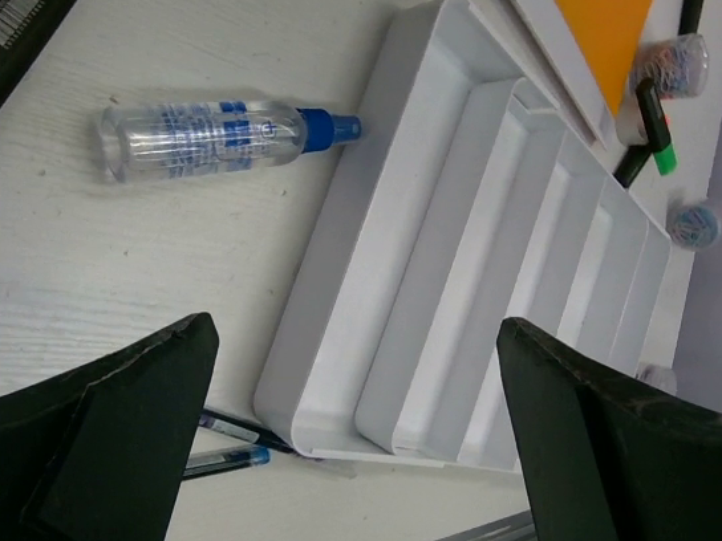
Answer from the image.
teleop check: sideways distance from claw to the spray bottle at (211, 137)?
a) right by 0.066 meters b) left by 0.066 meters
b
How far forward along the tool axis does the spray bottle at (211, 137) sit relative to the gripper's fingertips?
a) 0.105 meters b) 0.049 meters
a
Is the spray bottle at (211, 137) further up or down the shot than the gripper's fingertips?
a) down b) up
b
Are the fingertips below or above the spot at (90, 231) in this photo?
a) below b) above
a
